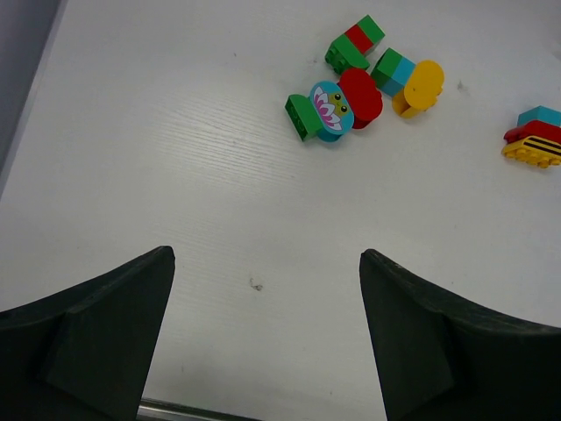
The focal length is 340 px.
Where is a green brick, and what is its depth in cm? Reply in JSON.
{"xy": [366, 24], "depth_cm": 38.5}
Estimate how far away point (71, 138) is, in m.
0.367
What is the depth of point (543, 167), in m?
0.425
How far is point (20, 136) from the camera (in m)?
0.362
